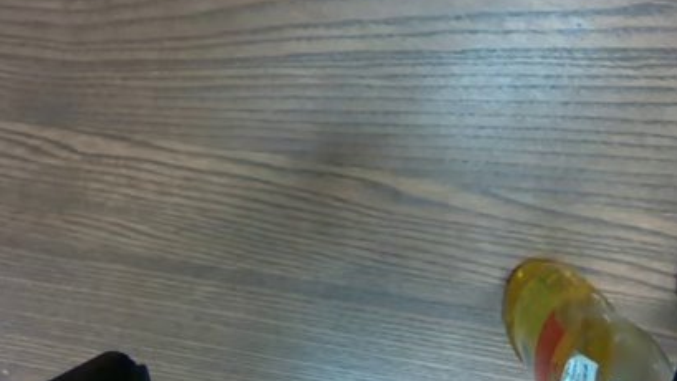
Q1. The surface at (90, 83) to the surface at (219, 333), how far (millimetres)?
A1. 171 mm

Q2. What distance is the surface at (608, 60) from the camera at (millimetres)?
A2. 296 mm

Q3. If I'm looking through this camera, how far away is the surface at (586, 259) (millimetres)?
A3. 310 mm

Q4. What depth does the camera see the surface at (219, 333) at (millimetres)?
A4. 347 mm

Q5. 500 mm — is the surface at (90, 83) closer than that to the camera?
A5. Yes

Q6. Estimate how far from the lens the surface at (555, 101) is. Report lengths in millimetres.
A6. 303 mm

